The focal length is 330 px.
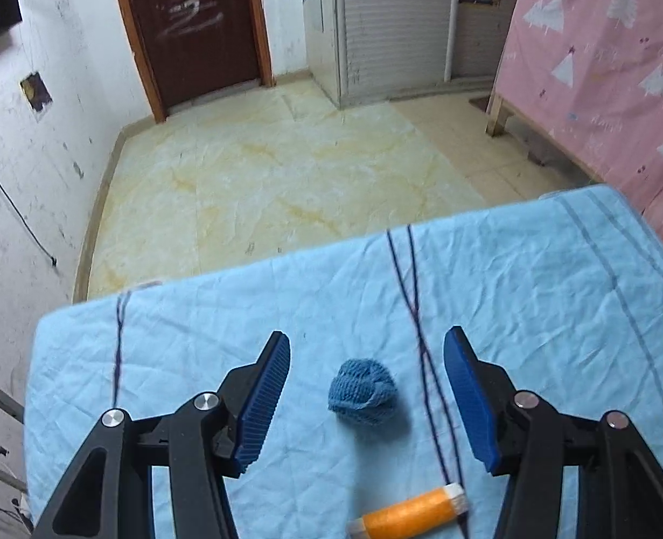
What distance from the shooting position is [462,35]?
1.590 meters

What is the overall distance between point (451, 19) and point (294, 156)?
1.276 meters

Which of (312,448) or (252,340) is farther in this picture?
(252,340)

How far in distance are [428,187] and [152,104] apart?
6.319 feet

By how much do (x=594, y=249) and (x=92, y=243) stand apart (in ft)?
5.878

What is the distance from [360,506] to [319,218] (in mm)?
1203

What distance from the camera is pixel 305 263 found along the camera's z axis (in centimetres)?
22.1

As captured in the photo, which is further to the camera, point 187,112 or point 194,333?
point 187,112

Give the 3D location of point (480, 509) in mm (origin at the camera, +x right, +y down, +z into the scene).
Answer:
(72, 125, 124)

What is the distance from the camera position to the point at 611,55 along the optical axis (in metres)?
0.705

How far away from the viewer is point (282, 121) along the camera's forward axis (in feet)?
5.800

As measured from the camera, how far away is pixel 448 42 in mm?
1587

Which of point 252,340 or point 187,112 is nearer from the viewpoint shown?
point 252,340

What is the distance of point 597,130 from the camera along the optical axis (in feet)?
2.978

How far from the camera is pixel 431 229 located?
0.228 metres

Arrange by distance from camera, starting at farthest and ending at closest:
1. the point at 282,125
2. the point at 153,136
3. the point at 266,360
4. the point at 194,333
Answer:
the point at 153,136 → the point at 282,125 → the point at 194,333 → the point at 266,360

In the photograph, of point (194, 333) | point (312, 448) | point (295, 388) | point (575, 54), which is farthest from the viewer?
point (575, 54)

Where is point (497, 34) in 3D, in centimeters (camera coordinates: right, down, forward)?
(109.7, -160.5, 161.9)

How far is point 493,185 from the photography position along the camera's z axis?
1.331 m

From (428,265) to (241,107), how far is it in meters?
2.132

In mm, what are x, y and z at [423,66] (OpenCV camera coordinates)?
(538, -1247, 1698)

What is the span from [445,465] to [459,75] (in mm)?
2350

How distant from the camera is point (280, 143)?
163.4 centimetres
